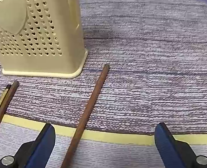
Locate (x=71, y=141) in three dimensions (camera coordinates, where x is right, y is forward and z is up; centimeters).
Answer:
(-3.0, 15.9, -5.5)

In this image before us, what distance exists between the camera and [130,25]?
0.305 meters

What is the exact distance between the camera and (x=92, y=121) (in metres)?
0.176

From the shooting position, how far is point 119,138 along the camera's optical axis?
0.525 ft

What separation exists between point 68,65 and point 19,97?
77mm

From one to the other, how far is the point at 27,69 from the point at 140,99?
15.7 centimetres

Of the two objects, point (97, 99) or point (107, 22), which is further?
point (107, 22)

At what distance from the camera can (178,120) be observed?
0.163 meters

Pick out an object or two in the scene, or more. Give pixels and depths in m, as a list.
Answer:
- cream utensil holder (25,24): 0.172 m

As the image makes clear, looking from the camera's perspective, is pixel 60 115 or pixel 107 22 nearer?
pixel 60 115

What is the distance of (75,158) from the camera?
149 millimetres

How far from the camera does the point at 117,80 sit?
0.698 ft

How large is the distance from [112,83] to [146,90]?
0.136 feet

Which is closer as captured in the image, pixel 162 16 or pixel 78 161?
pixel 78 161

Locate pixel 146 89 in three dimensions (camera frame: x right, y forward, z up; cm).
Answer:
(4.9, 19.7, -0.7)

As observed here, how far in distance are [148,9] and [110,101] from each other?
255 mm

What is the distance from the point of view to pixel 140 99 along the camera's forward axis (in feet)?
0.620

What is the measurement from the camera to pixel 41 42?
190mm
